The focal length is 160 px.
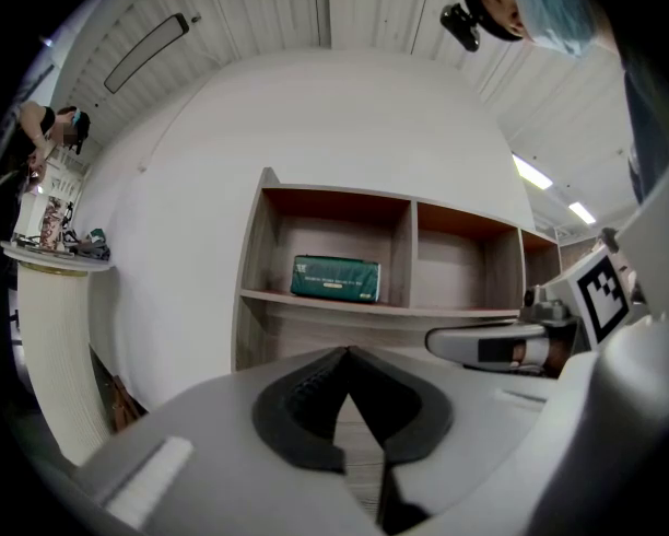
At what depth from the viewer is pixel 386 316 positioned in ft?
1.253

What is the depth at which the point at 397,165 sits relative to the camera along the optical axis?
0.449 meters

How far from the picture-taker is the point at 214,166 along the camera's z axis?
47.9 cm

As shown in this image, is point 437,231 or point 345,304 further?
point 437,231

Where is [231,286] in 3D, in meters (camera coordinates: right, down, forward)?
(-0.285, 0.049, 0.413)

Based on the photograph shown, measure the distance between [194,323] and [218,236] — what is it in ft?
0.898

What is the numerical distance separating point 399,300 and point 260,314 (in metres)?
0.305

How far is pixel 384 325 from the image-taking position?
0.379 meters

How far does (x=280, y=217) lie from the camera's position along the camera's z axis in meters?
0.418

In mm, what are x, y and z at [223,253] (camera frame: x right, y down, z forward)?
(-321, -43, 428)

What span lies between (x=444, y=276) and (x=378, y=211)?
0.246 meters

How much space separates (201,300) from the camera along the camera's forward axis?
1.351 feet

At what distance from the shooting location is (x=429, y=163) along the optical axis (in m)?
0.449

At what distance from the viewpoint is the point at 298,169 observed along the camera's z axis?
456 millimetres

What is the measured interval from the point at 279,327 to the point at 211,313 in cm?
21.7

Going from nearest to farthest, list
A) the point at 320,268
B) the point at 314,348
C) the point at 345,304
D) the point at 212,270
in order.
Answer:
the point at 345,304
the point at 320,268
the point at 314,348
the point at 212,270

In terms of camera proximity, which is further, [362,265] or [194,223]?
[194,223]

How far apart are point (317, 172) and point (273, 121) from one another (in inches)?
13.51

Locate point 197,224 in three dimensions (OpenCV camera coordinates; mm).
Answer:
(-452, -142, 447)

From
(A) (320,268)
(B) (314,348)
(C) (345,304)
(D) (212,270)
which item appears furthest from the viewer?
(D) (212,270)

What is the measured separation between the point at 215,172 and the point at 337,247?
0.527 metres

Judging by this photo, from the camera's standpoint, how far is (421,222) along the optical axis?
0.368 meters
